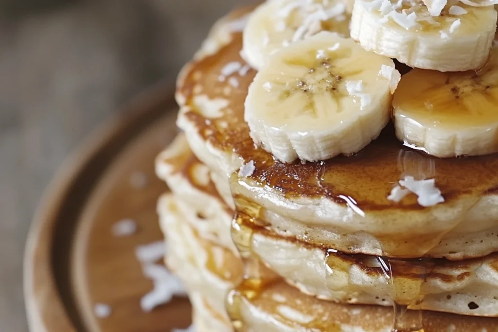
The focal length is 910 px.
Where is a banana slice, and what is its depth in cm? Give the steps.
Pixel: (320, 98)
Edge pixels: (248, 124), (398, 73)
Size in the image = √((398 - 248)² + (124 - 73)²) = 158 px
True size ≈ 3.1 cm
Distance from the camera = focal length × true size / size in the image = 910 × 3.1 / 158 = 17.9 cm
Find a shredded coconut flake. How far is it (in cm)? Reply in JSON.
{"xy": [419, 190], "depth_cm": 17.2}
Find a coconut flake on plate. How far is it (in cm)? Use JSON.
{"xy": [150, 252], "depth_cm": 24.6}
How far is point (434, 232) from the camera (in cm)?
17.3
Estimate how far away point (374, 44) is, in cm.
18.0
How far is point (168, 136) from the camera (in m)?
0.279
